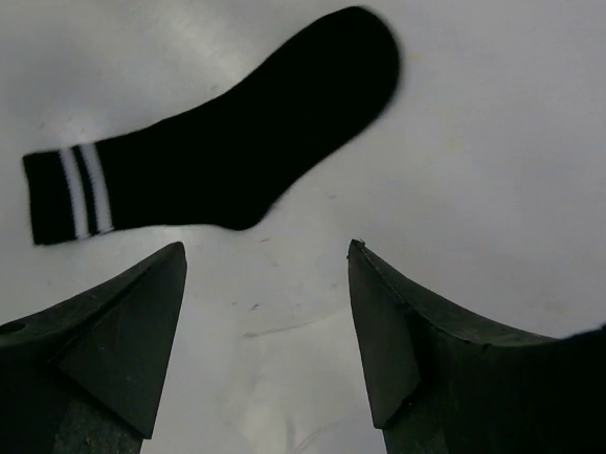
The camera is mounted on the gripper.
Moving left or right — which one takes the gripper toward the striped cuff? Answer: left
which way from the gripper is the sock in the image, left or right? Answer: left
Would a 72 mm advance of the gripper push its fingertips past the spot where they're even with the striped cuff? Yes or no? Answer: no
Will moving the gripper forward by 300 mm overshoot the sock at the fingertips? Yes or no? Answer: yes
